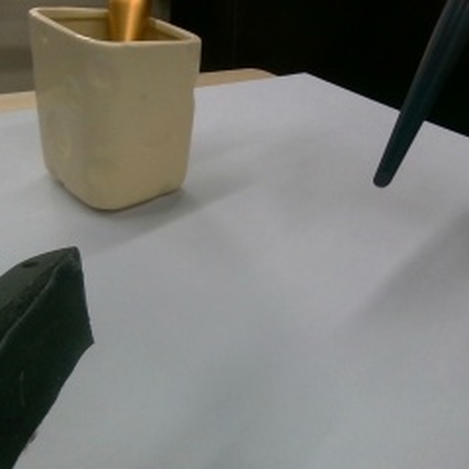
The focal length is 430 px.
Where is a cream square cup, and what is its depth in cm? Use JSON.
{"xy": [114, 86], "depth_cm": 23.0}
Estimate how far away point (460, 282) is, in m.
0.290
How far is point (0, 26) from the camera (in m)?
1.306
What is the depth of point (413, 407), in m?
0.200
